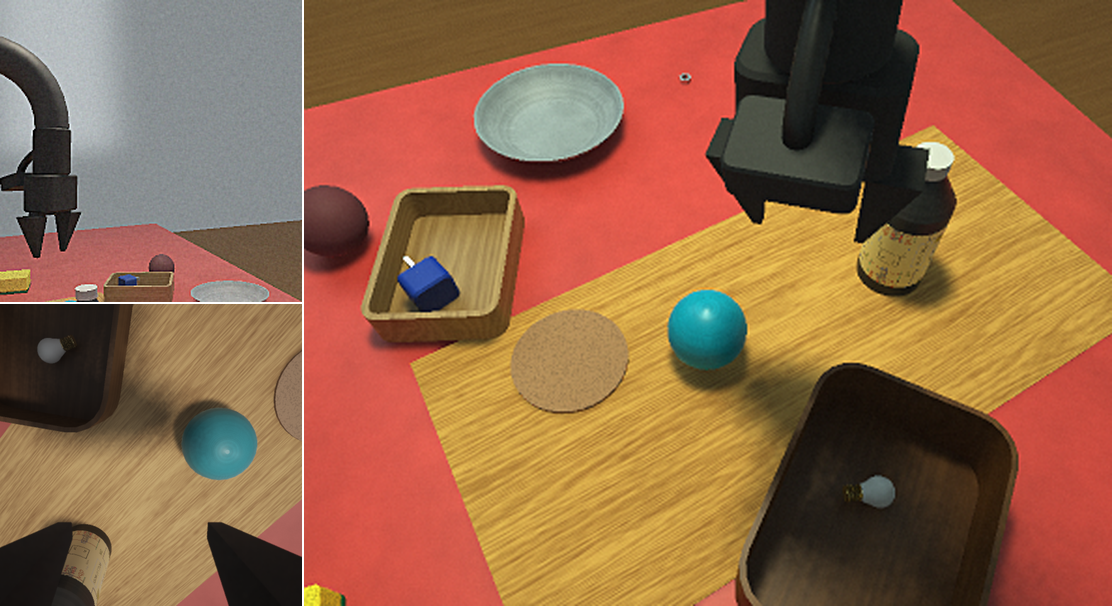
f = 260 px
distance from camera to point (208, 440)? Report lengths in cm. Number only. 21.1
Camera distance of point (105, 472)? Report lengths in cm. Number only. 28.4
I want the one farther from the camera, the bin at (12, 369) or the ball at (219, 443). bin
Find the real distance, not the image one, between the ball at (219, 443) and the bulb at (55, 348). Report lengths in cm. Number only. 17.2
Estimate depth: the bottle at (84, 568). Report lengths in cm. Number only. 23.2
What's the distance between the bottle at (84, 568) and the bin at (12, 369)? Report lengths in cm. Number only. 21.1
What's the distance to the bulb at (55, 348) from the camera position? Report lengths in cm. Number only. 23.4
